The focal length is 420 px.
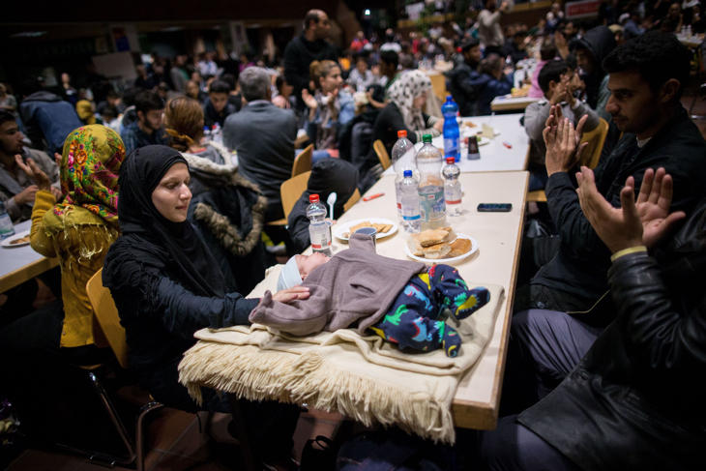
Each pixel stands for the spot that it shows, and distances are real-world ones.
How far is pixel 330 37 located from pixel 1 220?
483cm

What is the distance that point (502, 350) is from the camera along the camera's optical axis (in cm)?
109

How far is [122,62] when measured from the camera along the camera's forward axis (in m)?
11.5

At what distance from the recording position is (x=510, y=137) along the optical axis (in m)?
3.48

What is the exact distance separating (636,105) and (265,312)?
1.54 metres

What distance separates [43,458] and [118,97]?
6536mm

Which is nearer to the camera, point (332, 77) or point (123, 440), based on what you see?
point (123, 440)

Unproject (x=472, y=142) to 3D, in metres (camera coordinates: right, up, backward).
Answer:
(0.86, 0.67, -3.01)

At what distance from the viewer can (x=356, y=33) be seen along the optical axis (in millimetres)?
18281

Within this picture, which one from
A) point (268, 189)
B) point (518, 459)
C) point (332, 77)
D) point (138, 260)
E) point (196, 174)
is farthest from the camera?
point (332, 77)

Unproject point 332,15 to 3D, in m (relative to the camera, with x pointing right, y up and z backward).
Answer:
(-0.90, 9.46, -18.11)

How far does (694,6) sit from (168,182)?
4.61 meters

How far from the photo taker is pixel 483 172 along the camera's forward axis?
265 centimetres

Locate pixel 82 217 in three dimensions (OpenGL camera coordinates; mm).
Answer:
(-1207, 82, -1877)

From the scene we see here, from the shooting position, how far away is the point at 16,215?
2.89 meters

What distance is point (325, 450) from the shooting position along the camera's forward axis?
5.10 ft

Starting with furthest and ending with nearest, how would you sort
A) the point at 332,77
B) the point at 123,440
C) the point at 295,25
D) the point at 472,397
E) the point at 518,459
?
the point at 295,25 > the point at 332,77 > the point at 123,440 > the point at 518,459 > the point at 472,397

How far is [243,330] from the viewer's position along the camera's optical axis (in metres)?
1.29

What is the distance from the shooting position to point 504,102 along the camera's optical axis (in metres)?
4.94

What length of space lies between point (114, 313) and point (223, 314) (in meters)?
0.70

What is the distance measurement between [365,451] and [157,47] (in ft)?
53.5

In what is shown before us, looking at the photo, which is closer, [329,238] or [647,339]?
[647,339]

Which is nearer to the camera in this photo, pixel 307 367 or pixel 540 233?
pixel 307 367
